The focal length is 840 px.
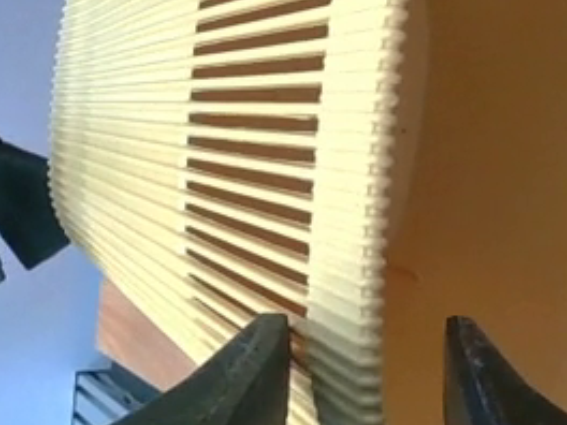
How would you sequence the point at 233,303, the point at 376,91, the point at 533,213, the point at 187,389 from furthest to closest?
1. the point at 533,213
2. the point at 233,303
3. the point at 376,91
4. the point at 187,389

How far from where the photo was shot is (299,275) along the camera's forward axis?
0.487 ft

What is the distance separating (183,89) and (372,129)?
0.273 feet

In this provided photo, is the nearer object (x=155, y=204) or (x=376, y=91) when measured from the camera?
(x=376, y=91)

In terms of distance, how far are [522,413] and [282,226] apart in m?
0.065

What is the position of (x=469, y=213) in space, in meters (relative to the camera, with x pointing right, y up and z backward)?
(0.059, 0.000, -0.262)

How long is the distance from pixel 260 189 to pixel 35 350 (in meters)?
0.797

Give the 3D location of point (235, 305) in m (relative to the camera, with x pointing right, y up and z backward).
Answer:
(-0.009, -0.018, -0.168)

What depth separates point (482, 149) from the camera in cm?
26.4

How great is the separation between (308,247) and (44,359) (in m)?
0.818

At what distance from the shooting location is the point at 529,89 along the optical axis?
0.856 feet

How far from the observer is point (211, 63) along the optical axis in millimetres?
186

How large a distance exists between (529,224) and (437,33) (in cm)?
6.8

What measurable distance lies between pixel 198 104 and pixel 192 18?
22mm

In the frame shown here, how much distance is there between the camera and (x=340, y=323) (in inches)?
5.28

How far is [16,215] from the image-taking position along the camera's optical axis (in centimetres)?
43.2

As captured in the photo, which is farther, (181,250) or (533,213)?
(533,213)

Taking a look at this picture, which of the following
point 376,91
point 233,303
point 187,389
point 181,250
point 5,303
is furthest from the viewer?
point 5,303

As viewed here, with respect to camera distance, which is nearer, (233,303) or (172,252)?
(233,303)

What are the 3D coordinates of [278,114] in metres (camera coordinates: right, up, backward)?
(-0.001, 0.018, -0.158)

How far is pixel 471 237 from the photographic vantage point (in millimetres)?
261

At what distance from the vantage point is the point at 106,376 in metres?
0.880

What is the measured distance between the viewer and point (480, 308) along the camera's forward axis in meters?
0.253
